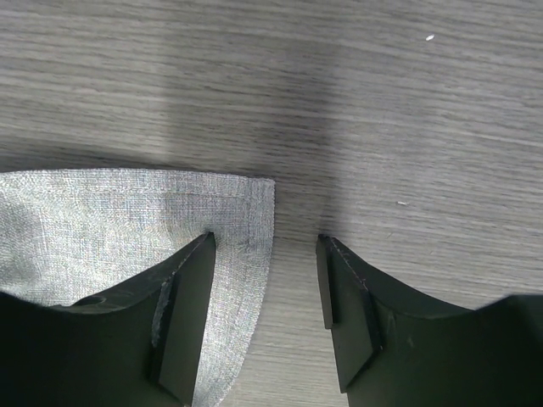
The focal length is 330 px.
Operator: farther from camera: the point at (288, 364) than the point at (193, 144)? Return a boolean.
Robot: True
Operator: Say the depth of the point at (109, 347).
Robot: I'd say 5.6 cm.
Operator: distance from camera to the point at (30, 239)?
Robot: It's roughly 15.1 cm from the lens.
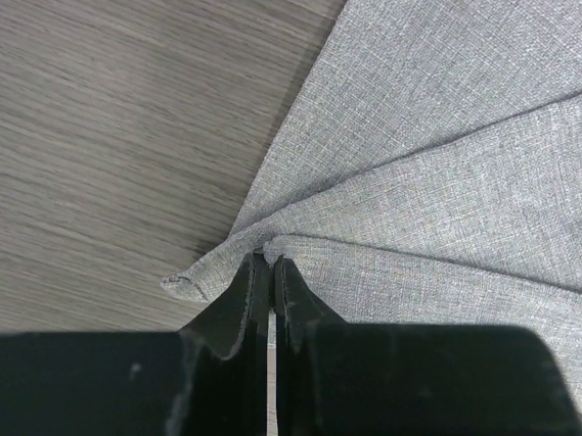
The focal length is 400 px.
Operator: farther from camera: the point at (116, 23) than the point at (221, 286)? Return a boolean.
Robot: False
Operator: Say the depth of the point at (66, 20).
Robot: I'd say 13.4 cm.
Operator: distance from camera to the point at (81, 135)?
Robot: It's roughly 14.7 cm from the lens.
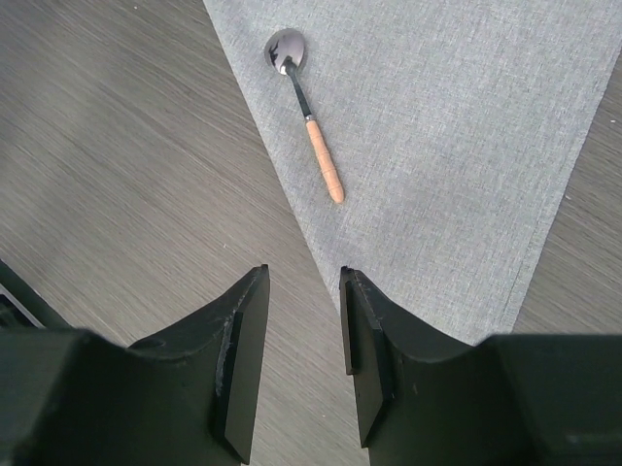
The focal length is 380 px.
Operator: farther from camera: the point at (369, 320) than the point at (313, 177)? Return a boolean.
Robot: False
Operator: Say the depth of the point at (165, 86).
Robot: I'd say 37.7 cm.
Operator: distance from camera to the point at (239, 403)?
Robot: It's roughly 9.3 cm from the lens.
